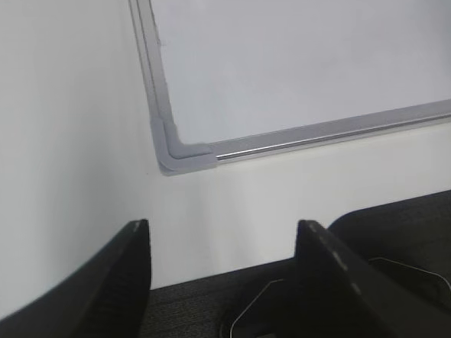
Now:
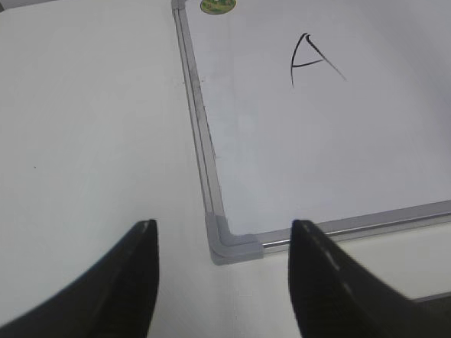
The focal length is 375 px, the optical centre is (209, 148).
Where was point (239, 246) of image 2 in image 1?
[190, 158]
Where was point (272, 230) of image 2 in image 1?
[228, 138]
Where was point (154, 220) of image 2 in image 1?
[87, 126]
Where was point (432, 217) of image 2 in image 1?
[401, 122]
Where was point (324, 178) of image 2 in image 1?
[291, 76]
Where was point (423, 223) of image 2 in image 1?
[391, 129]
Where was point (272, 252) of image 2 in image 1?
[227, 163]
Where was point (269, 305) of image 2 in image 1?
[222, 220]
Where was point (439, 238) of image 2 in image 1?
[404, 145]
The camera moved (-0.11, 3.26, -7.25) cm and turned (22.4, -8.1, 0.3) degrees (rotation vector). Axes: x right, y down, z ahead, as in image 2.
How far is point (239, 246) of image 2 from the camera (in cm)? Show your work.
Match in image 1: (190, 158)
Lens distortion: small
Without the rotation = (190, 158) rotated by (-22.4, 8.1, -0.3) degrees = (245, 315)
Shift in y = 315 − 246 = 69 px
Pixels from centre = 315 − 148 = 167 px
Depth = (focal length × move down − pixels from centre × move ahead) / shift = (375 × 3.26 − 167 × (-7.25)) / 69 = (1222.5 − (-1210.75)) / 69 = 2433.25 / 69 = 35.3 cm
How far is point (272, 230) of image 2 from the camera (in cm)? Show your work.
Match in image 1: (228, 138)
Lens distortion: small
Without the rotation = (228, 138) rotated by (-22.4, 8.1, -0.3) degrees = (286, 292)
Shift in y = 292 − 230 = 62 px
Pixels from centre = 292 − 148 = 144 px
Depth = (focal length × move down − pixels from centre × move ahead) / shift = (375 × 3.26 − 144 × (-7.25)) / 62 = (1222.5 − (-1044)) / 62 = 2266.5 / 62 = 36.6 cm
